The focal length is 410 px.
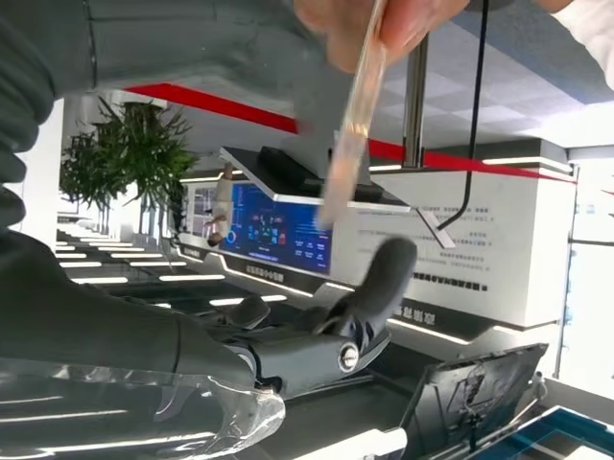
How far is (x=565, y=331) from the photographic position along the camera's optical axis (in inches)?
164.79

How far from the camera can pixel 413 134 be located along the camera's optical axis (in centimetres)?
137.5

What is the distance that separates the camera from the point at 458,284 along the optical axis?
4434 mm

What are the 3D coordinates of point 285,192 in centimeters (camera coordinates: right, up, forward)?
(-4.8, 8.4, 92.1)

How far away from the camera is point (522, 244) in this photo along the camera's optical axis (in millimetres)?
3985

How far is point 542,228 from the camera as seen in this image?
13.150 feet

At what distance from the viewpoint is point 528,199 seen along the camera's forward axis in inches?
157.85

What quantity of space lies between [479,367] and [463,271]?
7.186 ft

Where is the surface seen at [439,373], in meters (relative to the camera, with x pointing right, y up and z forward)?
(0.698, -0.755, 2.167)

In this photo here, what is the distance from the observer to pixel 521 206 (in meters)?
4.053

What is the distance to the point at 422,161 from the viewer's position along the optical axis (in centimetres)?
138.3

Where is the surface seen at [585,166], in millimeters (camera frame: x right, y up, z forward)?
(3035, 694, 4521)

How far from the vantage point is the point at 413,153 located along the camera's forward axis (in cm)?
136.9
